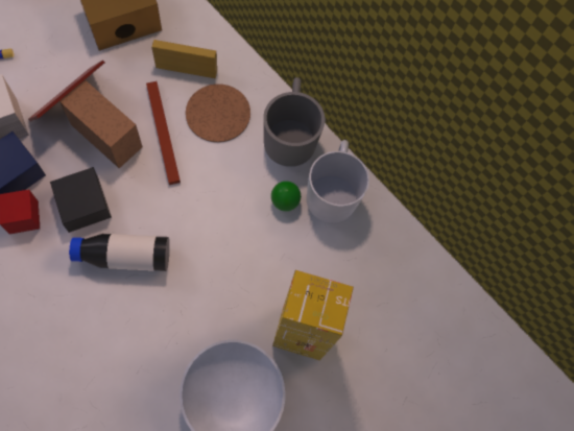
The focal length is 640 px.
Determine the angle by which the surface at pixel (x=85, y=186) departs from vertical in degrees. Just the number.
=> 90
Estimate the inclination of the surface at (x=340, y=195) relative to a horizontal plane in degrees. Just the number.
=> 0
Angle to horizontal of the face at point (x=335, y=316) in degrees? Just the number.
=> 0
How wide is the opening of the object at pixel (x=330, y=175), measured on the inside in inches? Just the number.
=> 3
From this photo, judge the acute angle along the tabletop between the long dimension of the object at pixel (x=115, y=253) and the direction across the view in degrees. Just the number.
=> 1
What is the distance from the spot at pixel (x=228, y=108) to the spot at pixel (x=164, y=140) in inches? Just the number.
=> 4
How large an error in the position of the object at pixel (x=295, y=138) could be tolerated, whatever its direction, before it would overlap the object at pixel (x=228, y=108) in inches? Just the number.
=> 1
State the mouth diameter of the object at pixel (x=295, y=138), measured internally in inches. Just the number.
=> 3
